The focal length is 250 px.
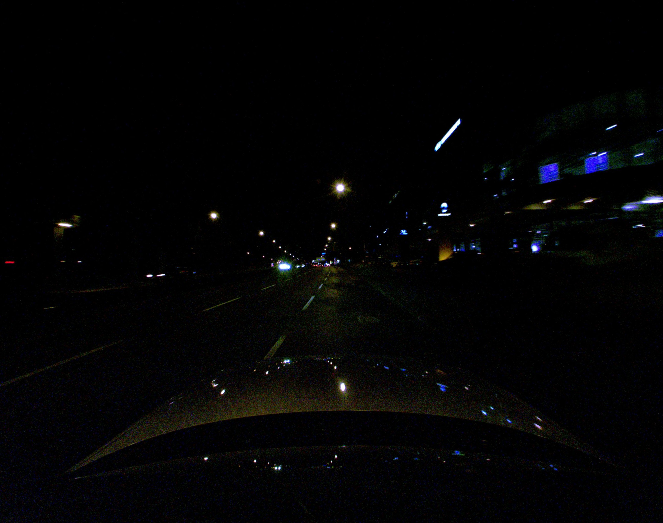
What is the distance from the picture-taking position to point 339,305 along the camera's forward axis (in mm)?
8624

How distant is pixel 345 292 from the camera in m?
12.1

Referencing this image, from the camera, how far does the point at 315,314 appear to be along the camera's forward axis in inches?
280

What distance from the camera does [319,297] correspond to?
10.5 metres

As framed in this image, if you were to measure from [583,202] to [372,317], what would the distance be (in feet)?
85.6

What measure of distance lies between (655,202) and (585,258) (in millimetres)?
22983

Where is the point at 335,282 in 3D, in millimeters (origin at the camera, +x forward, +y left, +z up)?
(18151, 72, -1589)

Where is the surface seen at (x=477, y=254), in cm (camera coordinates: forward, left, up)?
(2102, -1201, 47)

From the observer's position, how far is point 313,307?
8.20 m

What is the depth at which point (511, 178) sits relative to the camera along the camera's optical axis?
500cm

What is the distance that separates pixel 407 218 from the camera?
71.9 feet

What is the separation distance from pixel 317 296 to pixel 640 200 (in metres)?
29.8

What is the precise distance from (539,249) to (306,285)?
12440mm

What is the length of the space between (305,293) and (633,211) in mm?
36000

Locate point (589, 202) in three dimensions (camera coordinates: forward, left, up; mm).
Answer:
(21669, -22166, 4972)

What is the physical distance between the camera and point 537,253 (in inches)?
451

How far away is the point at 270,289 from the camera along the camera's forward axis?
45.2 feet
